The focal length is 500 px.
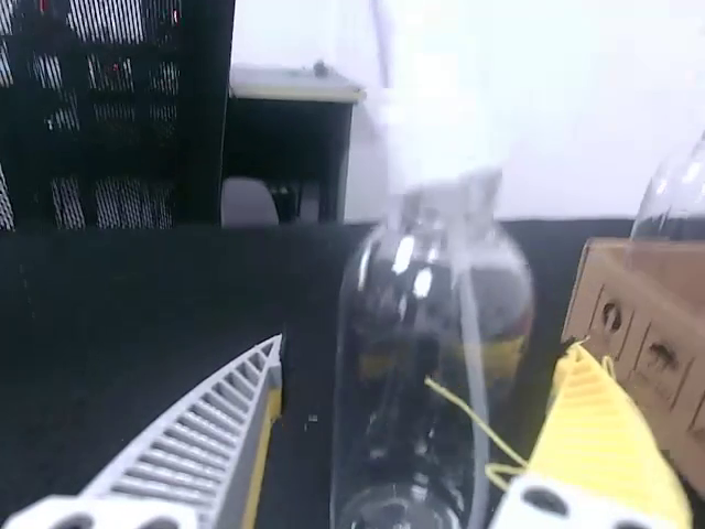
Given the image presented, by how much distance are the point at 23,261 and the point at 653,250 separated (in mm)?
362

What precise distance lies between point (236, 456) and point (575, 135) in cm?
85.7

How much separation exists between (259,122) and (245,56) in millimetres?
292

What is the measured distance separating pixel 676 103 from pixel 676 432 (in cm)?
61.9

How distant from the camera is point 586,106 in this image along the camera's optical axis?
78.0 cm

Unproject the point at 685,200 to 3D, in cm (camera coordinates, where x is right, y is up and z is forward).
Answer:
(13.6, 2.3, 19.9)

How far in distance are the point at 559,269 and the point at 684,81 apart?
0.456 m

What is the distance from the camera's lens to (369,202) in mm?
1584

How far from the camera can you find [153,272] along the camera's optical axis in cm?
33.1

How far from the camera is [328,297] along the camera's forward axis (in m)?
0.314

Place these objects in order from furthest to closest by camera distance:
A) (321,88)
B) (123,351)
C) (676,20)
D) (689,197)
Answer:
(321,88) > (676,20) > (123,351) > (689,197)

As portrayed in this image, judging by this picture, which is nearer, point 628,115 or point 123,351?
point 123,351

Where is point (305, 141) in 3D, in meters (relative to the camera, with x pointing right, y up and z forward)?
(-0.106, 0.346, 1.492)

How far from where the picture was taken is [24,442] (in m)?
0.195

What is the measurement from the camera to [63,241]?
361 millimetres

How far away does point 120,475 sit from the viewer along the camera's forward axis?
0.262 ft

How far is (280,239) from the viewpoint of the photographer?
390mm

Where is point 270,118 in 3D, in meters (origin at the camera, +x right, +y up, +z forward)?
(-0.207, 0.406, 1.464)

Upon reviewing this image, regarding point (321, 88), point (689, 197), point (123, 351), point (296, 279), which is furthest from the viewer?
point (321, 88)

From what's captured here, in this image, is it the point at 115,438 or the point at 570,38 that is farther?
the point at 570,38

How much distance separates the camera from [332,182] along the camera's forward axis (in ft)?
5.044

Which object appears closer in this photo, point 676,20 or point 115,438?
point 115,438

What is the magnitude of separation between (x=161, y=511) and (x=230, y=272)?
0.894 feet
